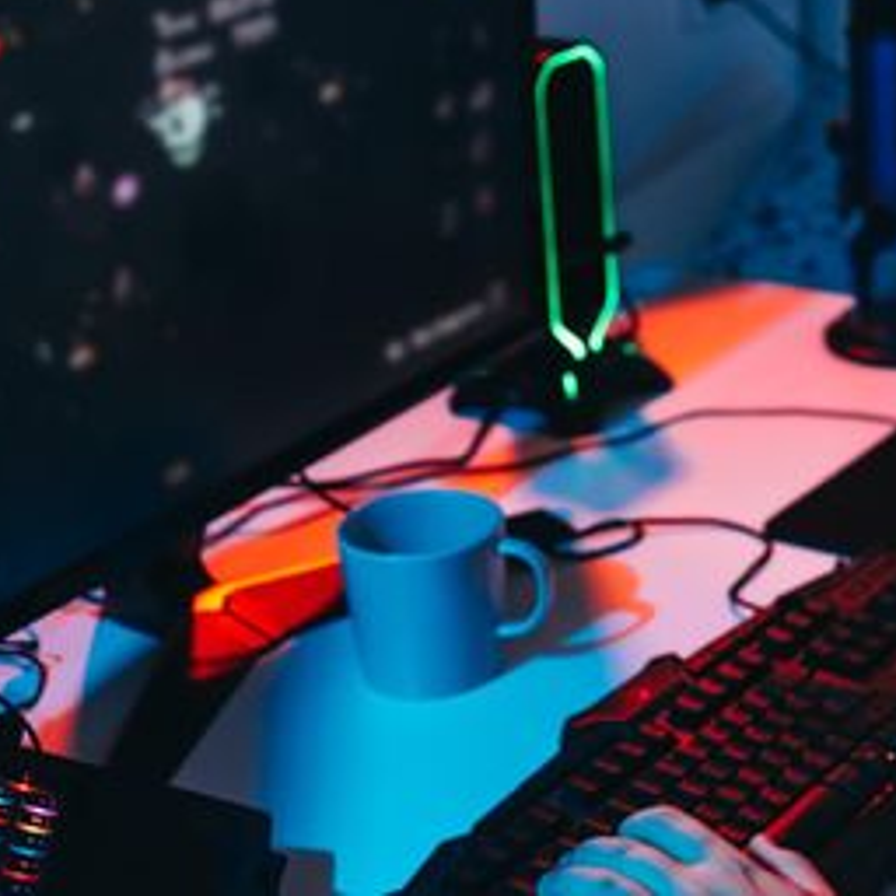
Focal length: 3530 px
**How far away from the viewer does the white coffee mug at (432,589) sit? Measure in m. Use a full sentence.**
In this image, the depth of the white coffee mug at (432,589) is roughly 1.677 m.

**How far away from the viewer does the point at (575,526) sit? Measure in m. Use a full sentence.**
In this image, the depth of the point at (575,526) is roughly 1.864 m.

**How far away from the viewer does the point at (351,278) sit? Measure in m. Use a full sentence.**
In this image, the depth of the point at (351,278) is roughly 1.783 m.

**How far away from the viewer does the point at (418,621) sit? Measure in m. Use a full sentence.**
In this image, the depth of the point at (418,621) is roughly 1.681 m.

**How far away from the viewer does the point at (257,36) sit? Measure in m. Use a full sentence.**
In this image, the depth of the point at (257,36) is roughly 1.686 m.

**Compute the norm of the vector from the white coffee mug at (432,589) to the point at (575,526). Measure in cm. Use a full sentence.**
The distance from the white coffee mug at (432,589) to the point at (575,526) is 19.5 cm.

